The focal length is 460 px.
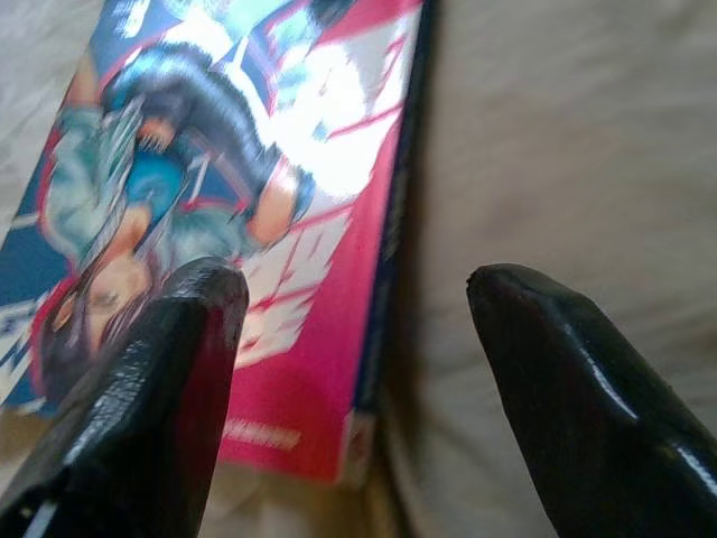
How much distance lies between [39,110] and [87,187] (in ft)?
0.284

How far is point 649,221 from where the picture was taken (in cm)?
11.0

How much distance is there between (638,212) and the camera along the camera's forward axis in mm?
112

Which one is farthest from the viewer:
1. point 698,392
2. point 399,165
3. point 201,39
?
point 201,39

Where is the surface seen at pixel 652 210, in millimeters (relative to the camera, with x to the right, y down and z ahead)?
(75, -13, 111)

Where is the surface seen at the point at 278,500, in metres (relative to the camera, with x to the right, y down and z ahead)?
(-0.018, 0.058, 0.110)

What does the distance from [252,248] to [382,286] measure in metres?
0.045

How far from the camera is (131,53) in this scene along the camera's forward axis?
0.602 ft

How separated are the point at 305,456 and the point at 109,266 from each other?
0.097 meters

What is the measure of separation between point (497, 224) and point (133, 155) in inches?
5.23

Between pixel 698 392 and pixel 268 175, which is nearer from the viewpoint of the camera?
pixel 698 392

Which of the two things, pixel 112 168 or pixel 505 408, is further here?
pixel 112 168

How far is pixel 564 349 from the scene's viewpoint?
6.5cm

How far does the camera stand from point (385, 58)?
150mm

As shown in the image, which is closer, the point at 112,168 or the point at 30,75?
the point at 112,168

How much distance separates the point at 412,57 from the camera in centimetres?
14.6

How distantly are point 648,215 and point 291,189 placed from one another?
0.323 feet

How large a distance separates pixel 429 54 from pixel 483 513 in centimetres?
13.8

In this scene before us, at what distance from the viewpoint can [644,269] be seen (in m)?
0.105

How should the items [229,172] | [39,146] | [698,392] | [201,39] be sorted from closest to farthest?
[698,392], [229,172], [201,39], [39,146]

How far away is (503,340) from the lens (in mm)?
89

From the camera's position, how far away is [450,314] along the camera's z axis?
0.379ft

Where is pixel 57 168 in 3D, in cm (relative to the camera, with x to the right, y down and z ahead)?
(-11.4, -3.7, 17.3)
